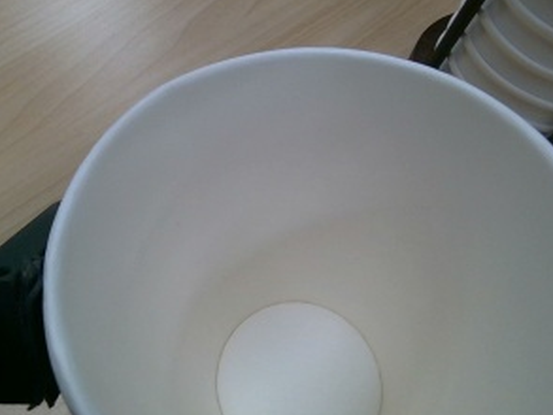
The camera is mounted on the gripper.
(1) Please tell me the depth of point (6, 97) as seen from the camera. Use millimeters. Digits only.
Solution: 202
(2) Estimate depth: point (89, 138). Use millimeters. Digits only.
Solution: 196
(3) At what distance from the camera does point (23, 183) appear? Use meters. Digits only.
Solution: 0.18
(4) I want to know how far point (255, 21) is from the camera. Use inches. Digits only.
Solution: 9
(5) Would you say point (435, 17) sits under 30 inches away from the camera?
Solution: yes
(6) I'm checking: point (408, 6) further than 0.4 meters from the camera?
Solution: no
